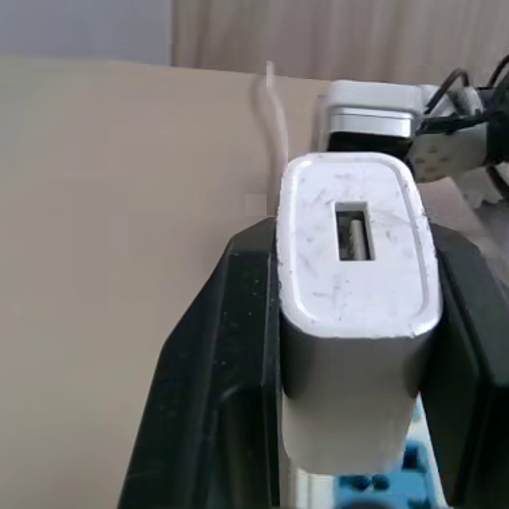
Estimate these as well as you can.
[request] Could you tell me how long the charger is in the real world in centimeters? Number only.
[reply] 5.7
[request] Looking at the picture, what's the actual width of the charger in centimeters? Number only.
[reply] 2.1
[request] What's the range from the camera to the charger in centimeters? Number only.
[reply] 7.0
